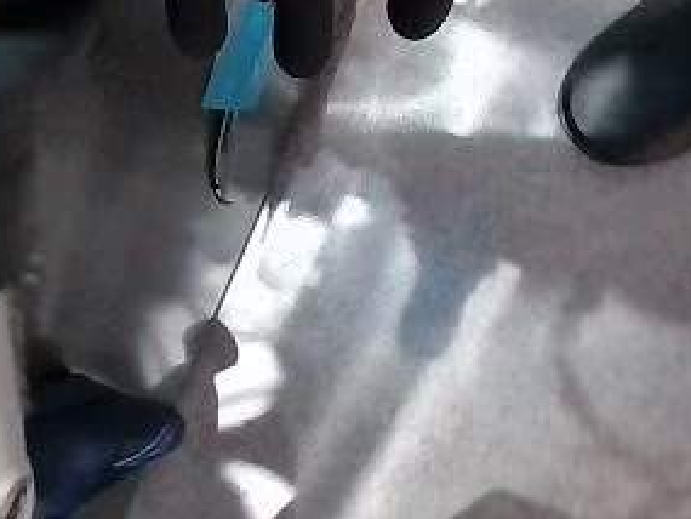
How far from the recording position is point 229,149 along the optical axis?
0.46 meters

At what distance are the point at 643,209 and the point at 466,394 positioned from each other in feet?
0.43

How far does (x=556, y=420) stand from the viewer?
432 mm

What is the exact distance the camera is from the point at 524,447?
17.07 inches

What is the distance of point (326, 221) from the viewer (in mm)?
451

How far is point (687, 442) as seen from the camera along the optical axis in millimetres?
425

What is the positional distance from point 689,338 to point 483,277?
10.1 centimetres

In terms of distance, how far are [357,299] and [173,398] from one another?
129mm

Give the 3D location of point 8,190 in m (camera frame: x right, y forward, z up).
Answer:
(-0.041, 0.088, 0.008)

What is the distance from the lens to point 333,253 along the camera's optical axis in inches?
17.72

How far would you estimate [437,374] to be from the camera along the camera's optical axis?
44.0 centimetres

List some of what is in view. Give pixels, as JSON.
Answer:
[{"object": "small blue tag", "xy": [241, 61]}]

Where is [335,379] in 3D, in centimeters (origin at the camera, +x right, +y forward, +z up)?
(-0.7, 44.8, -6.9)

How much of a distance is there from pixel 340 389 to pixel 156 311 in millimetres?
122

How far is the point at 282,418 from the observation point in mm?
453
